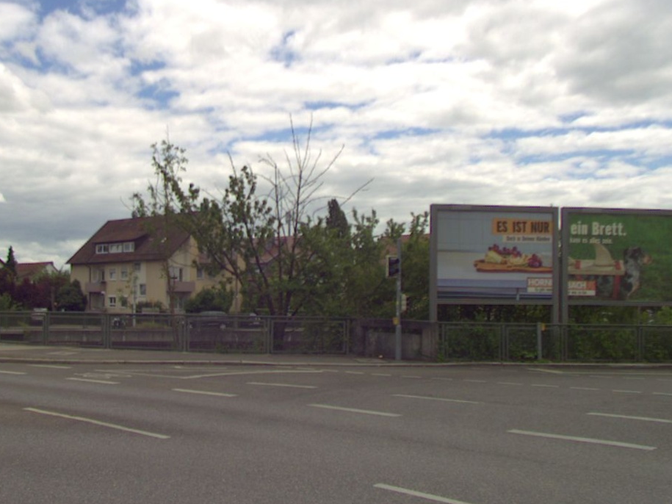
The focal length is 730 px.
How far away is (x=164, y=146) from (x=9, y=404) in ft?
40.0

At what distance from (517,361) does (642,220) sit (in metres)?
5.86

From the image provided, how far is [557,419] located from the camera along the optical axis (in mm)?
10252

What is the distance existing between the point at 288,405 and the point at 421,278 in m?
12.2

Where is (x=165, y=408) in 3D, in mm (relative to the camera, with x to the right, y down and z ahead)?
(-2413, 2158, 10103)

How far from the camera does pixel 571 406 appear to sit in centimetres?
1207

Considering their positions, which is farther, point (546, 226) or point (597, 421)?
point (546, 226)

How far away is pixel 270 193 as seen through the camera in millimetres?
23510

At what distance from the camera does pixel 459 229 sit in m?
22.2

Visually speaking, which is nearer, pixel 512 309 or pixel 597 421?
pixel 597 421

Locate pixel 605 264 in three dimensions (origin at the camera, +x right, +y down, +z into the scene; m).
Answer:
(7.78, 0.38, 23.49)

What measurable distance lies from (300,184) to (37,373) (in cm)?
1013

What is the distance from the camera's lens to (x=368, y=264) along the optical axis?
73.6 ft

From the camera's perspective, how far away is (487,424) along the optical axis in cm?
964

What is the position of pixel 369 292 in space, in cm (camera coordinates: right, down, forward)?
(96, 120, 2298)

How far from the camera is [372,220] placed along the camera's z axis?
2290cm

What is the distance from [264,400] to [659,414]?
5.67 m

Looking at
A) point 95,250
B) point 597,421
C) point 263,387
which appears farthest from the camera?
point 95,250

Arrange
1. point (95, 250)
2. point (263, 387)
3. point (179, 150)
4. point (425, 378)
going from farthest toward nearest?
point (95, 250) → point (179, 150) → point (425, 378) → point (263, 387)

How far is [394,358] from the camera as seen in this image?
21704 mm

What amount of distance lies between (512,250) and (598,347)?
3.67 metres

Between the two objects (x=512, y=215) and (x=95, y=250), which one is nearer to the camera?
(x=512, y=215)

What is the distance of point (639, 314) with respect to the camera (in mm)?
24292
